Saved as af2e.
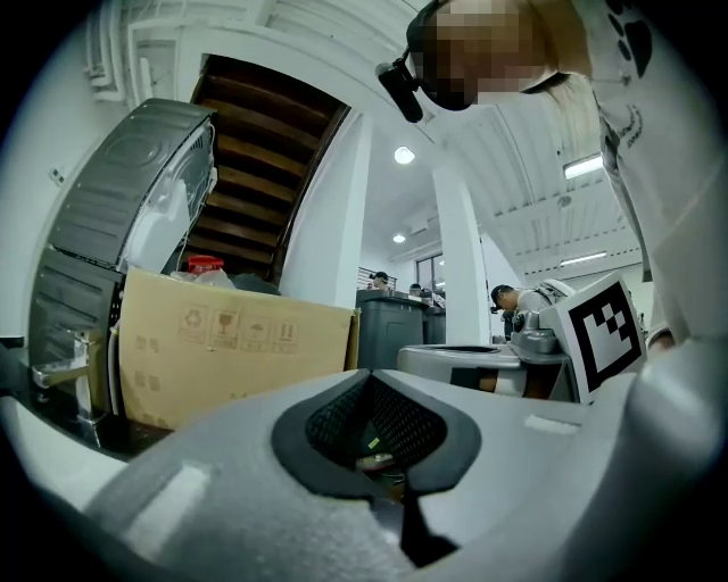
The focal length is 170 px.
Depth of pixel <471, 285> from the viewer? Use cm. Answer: 101.4
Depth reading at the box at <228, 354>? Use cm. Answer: 25.6
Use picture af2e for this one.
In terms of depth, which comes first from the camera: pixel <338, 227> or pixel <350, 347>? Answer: pixel <350, 347>
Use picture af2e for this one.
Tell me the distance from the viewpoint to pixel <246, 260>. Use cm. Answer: 185.0
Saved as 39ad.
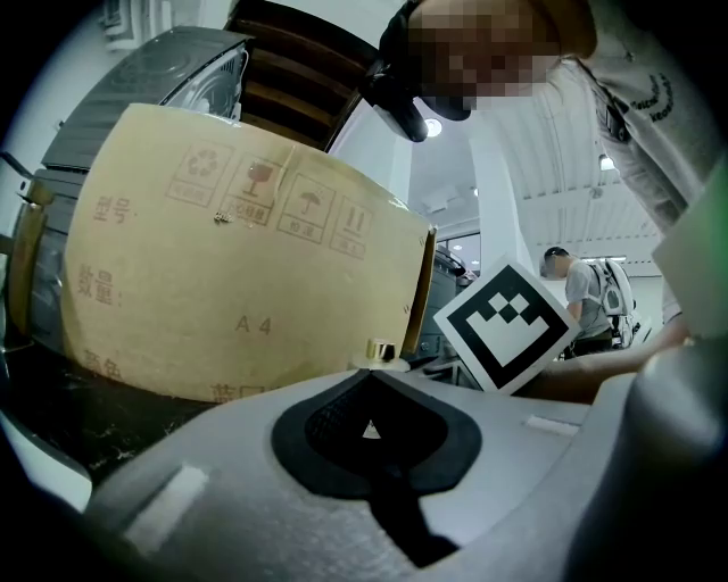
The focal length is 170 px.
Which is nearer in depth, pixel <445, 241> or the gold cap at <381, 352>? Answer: gold cap at <381, 352>
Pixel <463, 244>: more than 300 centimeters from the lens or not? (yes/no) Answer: Yes.
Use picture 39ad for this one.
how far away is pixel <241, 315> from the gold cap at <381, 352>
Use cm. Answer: 14.7
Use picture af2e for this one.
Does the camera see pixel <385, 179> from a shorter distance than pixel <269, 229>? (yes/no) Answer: No.
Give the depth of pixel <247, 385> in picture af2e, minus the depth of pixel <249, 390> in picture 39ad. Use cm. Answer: 11.6
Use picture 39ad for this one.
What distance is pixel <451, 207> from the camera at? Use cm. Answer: 561.1
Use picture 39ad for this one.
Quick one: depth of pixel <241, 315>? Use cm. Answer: 14.6
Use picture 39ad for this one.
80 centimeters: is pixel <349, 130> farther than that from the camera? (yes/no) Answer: Yes.
